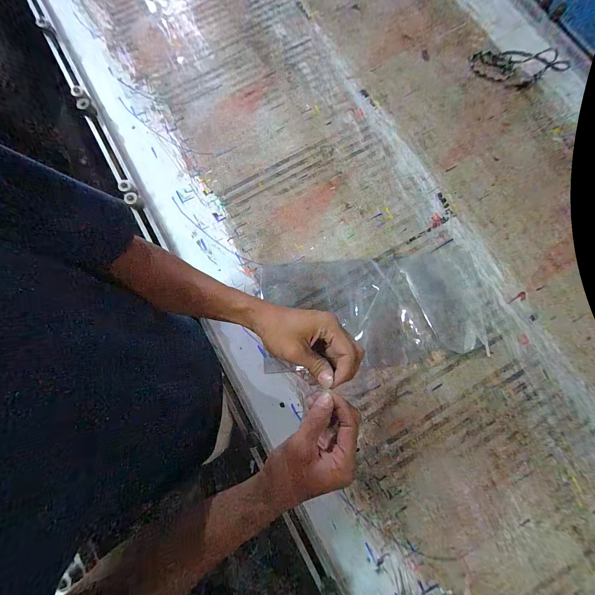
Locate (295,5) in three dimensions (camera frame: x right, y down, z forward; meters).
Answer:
(-0.007, -0.845, 0.770)

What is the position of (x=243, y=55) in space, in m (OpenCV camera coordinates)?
(-0.149, -0.668, 0.736)

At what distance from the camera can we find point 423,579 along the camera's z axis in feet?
1.662

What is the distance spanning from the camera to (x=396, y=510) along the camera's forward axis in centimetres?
52.8

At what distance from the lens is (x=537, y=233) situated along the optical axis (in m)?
0.625

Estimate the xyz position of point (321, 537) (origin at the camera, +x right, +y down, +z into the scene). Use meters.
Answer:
(0.046, 0.470, 0.521)

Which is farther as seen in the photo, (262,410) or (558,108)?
(558,108)

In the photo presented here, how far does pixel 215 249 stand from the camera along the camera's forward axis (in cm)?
64.1

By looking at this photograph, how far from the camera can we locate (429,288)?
607 mm

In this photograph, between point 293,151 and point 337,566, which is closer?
point 337,566

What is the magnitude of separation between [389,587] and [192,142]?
106.2cm

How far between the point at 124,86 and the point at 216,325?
2.322 ft

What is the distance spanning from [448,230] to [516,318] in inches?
9.75

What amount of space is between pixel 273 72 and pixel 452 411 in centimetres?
95.5

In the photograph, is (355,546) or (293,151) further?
(293,151)

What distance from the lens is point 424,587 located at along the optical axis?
50.2 centimetres

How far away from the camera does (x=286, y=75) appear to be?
28.76 inches

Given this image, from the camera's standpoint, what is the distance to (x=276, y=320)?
12.56 inches

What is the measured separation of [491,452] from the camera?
0.546 metres

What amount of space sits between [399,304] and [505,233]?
1.021 feet

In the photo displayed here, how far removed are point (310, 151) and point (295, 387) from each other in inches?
22.87
